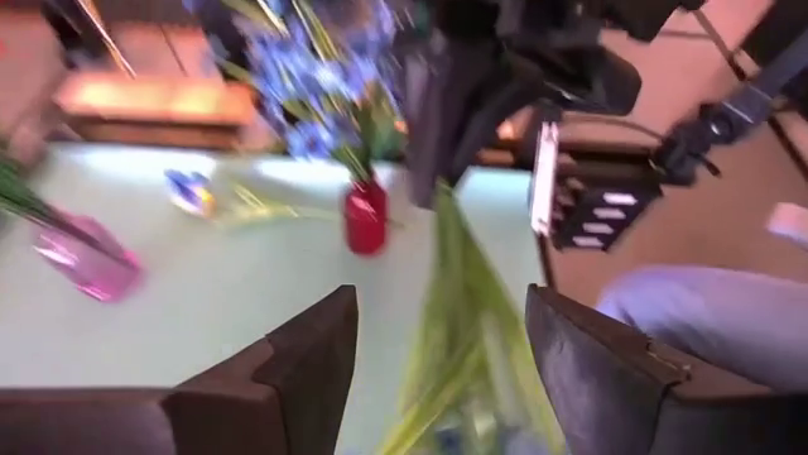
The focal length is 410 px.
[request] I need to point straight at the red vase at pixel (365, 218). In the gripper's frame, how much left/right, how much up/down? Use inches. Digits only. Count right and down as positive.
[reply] (-2.4, 3.7)
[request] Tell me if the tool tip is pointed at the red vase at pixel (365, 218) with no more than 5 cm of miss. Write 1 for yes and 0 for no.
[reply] 0
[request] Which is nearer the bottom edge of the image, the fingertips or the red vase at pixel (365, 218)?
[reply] the fingertips
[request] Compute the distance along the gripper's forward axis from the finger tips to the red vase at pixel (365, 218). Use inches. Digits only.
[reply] 14.2
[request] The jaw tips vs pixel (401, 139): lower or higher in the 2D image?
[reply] lower
